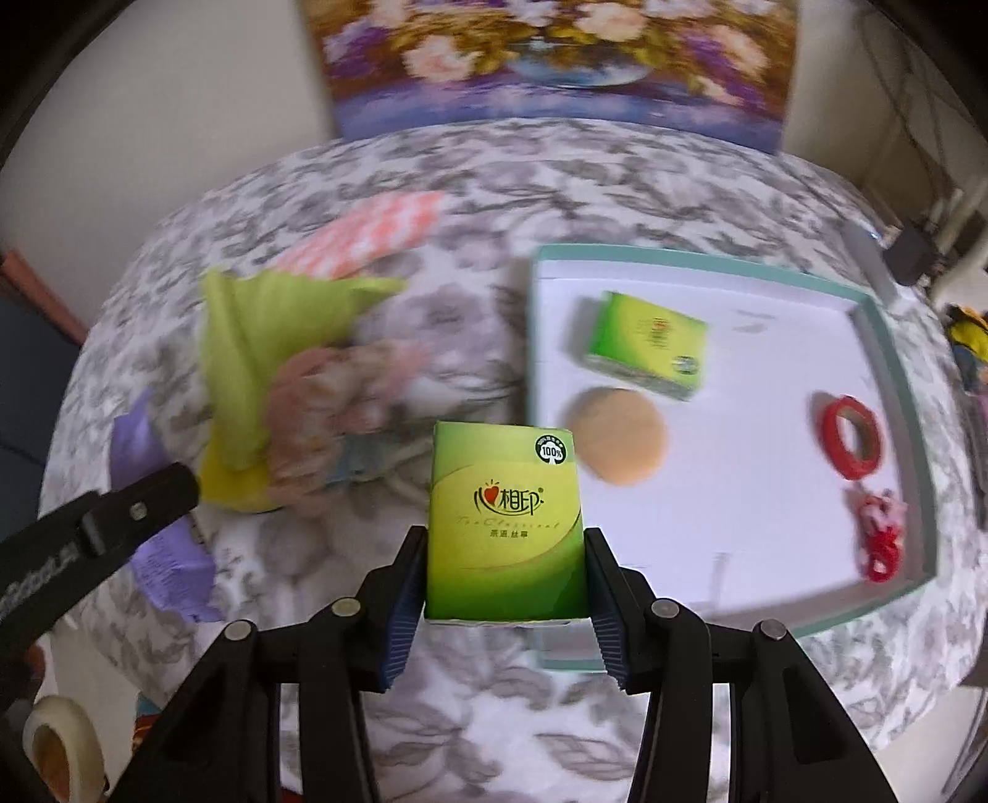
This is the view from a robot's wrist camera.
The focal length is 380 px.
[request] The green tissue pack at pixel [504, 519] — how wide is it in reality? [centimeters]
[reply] about 4.3 centimeters
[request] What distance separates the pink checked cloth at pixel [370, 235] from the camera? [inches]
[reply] about 6.5 inches
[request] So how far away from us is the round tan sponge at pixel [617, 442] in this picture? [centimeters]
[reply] about 17.9 centimeters
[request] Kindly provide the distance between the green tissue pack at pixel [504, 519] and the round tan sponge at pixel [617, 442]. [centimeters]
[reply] about 9.7 centimeters
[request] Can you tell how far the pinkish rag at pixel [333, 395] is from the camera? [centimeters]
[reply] about 15.0 centimeters
